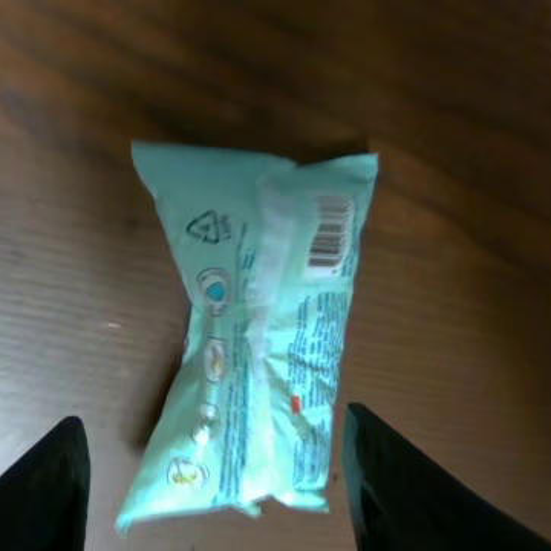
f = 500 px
<question>how far ahead along the gripper direction is the pale green plastic packet at (262, 215)</question>
<answer>0.065 metres</answer>
<question>how far ahead along the gripper direction is the printed black barcode at (331, 242)</question>
<answer>0.066 metres</answer>
<question>To aim at the pale green plastic packet at (262, 215), where should the TCP go, across and up or down?</question>
<answer>right 0.017 metres, up 0.027 metres</answer>
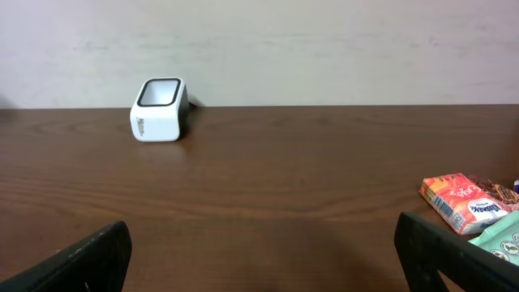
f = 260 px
<question>how far ahead along the gripper direction is the printed black barcode at (440, 203)</question>
<answer>0.182 metres</answer>
<question>how far ahead along the gripper direction is the pale green plastic packet at (498, 239)</question>
<answer>0.125 metres</answer>
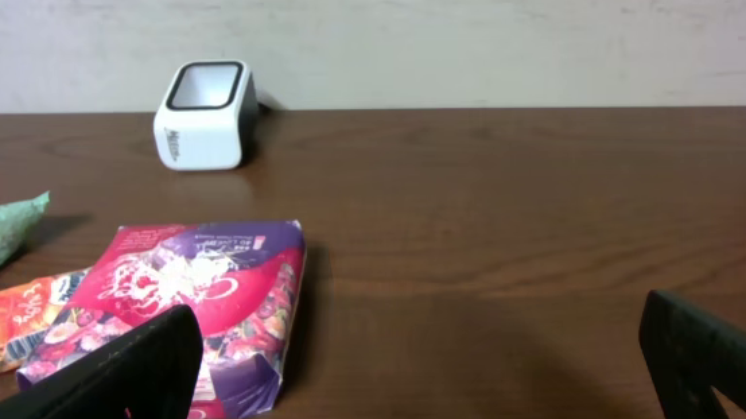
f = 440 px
<question>how far ahead along the gripper direction is the orange packet at (24, 307)</question>
<answer>0.142 metres</answer>
